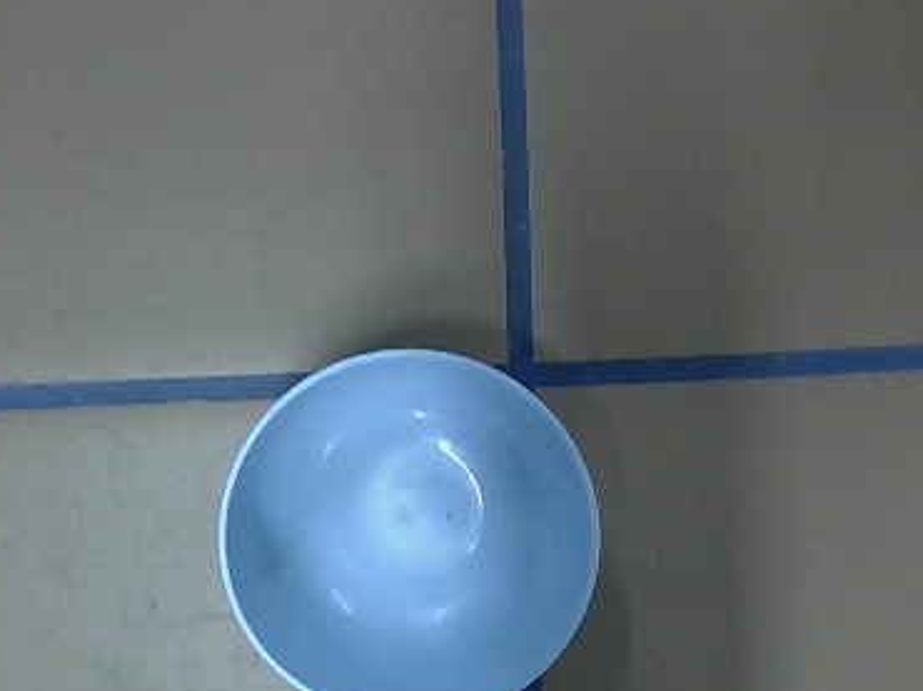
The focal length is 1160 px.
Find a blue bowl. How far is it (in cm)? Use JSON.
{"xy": [410, 530], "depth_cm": 46.6}
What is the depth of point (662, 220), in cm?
44.9
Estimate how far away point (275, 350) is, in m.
0.458
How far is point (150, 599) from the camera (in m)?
0.474
